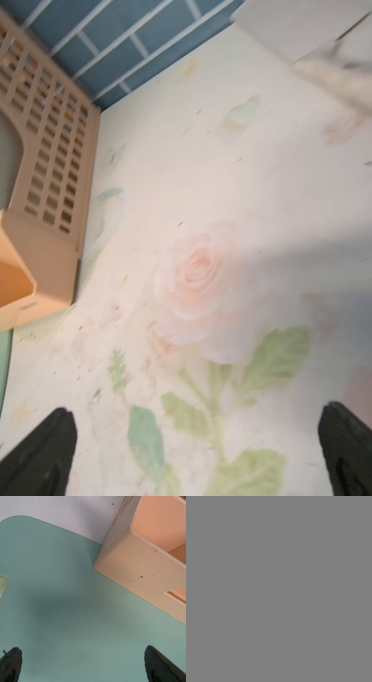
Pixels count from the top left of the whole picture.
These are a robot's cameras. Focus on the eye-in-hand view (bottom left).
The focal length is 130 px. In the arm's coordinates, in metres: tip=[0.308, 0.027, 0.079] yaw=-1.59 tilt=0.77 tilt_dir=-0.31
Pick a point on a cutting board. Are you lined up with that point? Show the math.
Cutting board: at (62, 582)
Going straight down, the gripper lands at: (69, 630)
Gap right in the picture ≈ -0.011 m
Gap up in the picture ≈ 0.056 m
Picture right, in the arm's axes = (cos(yaw), sin(yaw)) = (cos(-1.59), sin(-1.59)) = (-0.019, -1.000)
Picture up, in the arm's axes = (-sin(yaw), cos(yaw)) = (1.000, -0.019)
Move = gap right × picture right + gap up × picture up = -0.011 × (-0.019, -1.000) + 0.056 × (1.000, -0.019) = (0.056, 0.010) m
New position = tip + move = (0.308, 0.027) + (0.056, 0.010) = (0.364, 0.037) m
Length of the move = √(0.056² + 0.010²) = 0.057 m
Lined up (within 0.02 m)? 0.057 ≥ 0.02, so no
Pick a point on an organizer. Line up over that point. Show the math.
Organizer: at (150, 562)
Going straight down, the gripper lands at: (69, 630)
Gap right in the picture ≈ 0.058 m
Gap up in the picture ≈ 0.060 m
Picture right, in the arm's axes = (cos(yaw), sin(yaw)) = (cos(-1.59), sin(-1.59)) = (-0.019, -1.000)
Picture up, in the arm's axes = (-sin(yaw), cos(yaw)) = (1.000, -0.019)
Move = gap right × picture right + gap up × picture up = 0.058 × (-0.019, -1.000) + 0.060 × (1.000, -0.019) = (0.059, -0.059) m
New position = tip + move = (0.308, 0.027) + (0.059, -0.059) = (0.367, -0.032) m
Length of the move = √(0.059² + (-0.059)²) = 0.083 m
Lined up already (within 0.02 m)? 0.083 ≥ 0.02, so no
